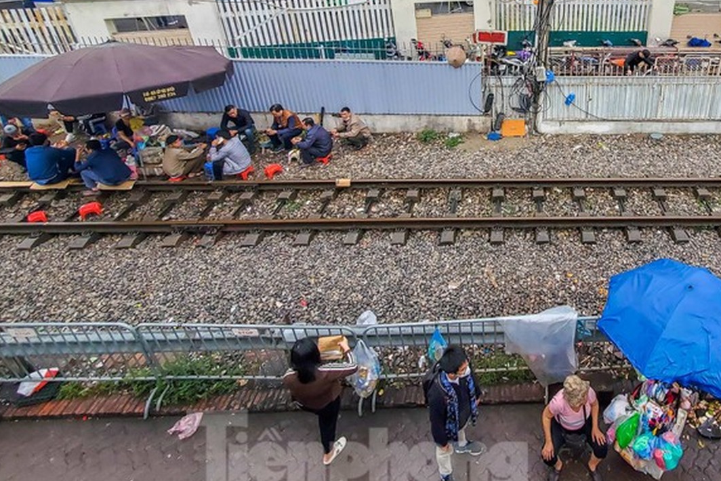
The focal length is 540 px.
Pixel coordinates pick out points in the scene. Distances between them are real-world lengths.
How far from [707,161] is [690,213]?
1.92m

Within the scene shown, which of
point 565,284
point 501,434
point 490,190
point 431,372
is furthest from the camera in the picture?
point 490,190

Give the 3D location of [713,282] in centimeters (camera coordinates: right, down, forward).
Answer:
(277, 33, 425)

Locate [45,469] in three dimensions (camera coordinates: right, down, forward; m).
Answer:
(-3.03, 2.21, 5.20)

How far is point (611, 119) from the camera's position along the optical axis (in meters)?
10.3

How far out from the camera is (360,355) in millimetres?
5099

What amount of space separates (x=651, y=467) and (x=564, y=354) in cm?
109

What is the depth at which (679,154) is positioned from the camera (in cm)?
956

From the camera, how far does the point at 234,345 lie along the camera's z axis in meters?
5.33

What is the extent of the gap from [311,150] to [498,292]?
490cm

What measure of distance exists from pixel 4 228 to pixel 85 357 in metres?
4.18

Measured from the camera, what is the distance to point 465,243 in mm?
7885

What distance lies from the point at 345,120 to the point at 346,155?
2.30 feet

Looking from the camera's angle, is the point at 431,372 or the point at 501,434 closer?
the point at 431,372

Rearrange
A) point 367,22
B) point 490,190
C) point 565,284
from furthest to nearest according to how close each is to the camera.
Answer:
point 367,22, point 490,190, point 565,284

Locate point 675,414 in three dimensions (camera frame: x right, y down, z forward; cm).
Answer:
(255, 141, 440)

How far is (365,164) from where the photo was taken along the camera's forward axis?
1024 cm

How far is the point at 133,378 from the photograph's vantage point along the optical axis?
5.73 m

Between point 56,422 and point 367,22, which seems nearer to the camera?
point 56,422

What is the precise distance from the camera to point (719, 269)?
22.7ft

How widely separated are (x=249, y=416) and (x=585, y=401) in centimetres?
321

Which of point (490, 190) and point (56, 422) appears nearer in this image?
point (56, 422)

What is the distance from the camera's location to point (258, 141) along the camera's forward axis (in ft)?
37.3
